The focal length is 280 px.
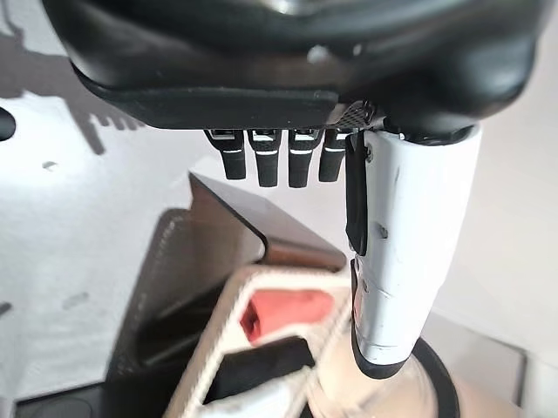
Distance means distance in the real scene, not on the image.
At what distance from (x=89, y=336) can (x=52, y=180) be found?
29.8cm

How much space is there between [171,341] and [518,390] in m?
1.103

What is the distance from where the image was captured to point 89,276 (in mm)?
505

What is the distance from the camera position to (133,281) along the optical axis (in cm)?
55.4

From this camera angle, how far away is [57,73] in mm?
411

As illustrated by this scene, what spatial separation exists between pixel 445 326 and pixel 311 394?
2.979ft

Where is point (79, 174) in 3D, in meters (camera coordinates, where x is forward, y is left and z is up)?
(0.460, 0.337, 0.049)

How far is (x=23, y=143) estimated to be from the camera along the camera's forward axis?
1.339ft

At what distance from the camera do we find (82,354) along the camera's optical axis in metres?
0.529

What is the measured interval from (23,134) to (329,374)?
634 mm

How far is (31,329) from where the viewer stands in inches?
18.63

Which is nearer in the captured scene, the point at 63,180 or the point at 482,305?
the point at 63,180

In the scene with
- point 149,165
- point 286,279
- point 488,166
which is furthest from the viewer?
point 488,166

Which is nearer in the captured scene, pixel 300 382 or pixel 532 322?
pixel 300 382

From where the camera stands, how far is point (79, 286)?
50.0 centimetres

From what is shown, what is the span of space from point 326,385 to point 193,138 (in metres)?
0.531

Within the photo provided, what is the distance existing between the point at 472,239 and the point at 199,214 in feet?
3.286

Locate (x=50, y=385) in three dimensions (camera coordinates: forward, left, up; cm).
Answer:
(51.1, 43.1, -33.0)

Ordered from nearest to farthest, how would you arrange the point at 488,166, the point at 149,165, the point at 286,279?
the point at 286,279 < the point at 149,165 < the point at 488,166

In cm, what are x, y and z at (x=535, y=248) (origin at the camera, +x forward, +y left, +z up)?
(96.2, -84.7, -15.0)

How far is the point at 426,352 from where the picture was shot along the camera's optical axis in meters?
0.549

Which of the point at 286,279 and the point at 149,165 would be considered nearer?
the point at 286,279

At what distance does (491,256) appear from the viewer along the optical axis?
3.422 ft
